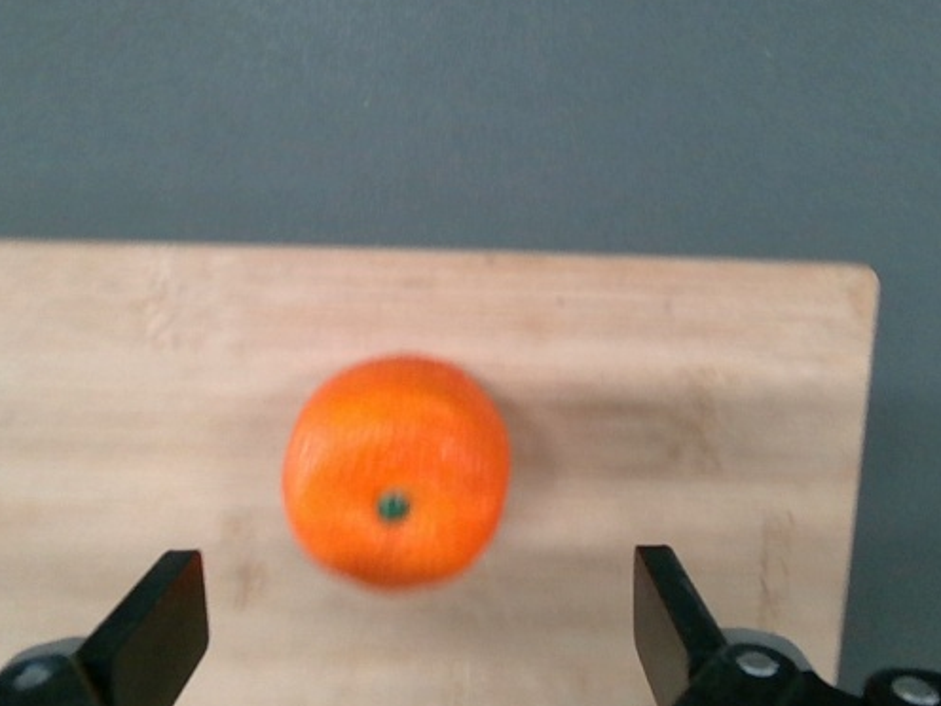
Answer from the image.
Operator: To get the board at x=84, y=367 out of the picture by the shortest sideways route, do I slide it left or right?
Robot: left
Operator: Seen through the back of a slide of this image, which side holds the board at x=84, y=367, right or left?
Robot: right
